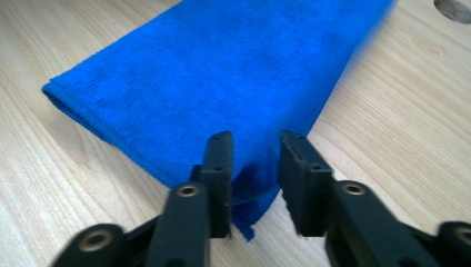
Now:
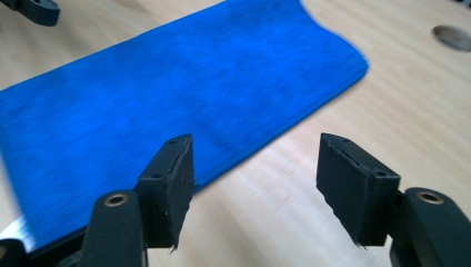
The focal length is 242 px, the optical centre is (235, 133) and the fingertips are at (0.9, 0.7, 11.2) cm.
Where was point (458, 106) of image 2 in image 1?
[465, 75]
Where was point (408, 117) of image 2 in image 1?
[421, 87]
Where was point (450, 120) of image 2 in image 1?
[459, 90]
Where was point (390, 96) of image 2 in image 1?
[402, 67]
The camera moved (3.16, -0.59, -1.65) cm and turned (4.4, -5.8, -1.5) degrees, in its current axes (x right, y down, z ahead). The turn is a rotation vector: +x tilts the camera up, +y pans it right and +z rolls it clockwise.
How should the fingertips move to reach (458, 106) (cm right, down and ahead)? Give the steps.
In image 1: (465, 75)
Lens distortion: small
Corrected for the turn = (465, 75) rotated by (-4.4, 5.8, 1.5) degrees = (514, 96)
Shift in x = 514 − 458 = 56 px
Pixels from centre = 514 − 235 = 279 px
Depth = (focal length × move right − pixels from centre × move ahead) / shift = (242 × 3.16 − 279 × (-1.65)) / 56 = (764.72 − (-460.35)) / 56 = 1225.07 / 56 = 21.9 cm
Right of the camera ≈ 20.4 cm
Down from the camera ≈ -2.5 cm
From the fingertips = (right, down, depth) − fingertips = (20.4, -2.5, 21.9) − (0.9, 0.7, 11.2) = (19.5, -3.2, 10.7) cm
Between the fingers? no
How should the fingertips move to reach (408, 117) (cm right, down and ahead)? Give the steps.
In image 1: (421, 87)
Lens distortion: small
Corrected for the turn = (421, 87) rotated by (-4.4, 5.8, 1.5) degrees = (462, 108)
Shift in x = 462 − 408 = 54 px
Pixels from centre = 462 − 235 = 227 px
Depth = (focal length × move right − pixels from centre × move ahead) / shift = (242 × 3.16 − 227 × (-1.65)) / 54 = (764.72 − (-374.55)) / 54 = 1139.27 / 54 = 21.1 cm
Right of the camera = (x − centre x) × depth / focal length = (408 − 235) × 21.1 / 242 = 15.1 cm
Down from the camera = (y − centre y) × depth / focal length = (117 − 133) × 21.1 / 242 = -1.4 cm
From the fingertips = (right, down, depth) − fingertips = (15.1, -1.4, 21.1) − (0.9, 0.7, 11.2) = (14.2, -2.1, 9.9) cm
Between the fingers? no
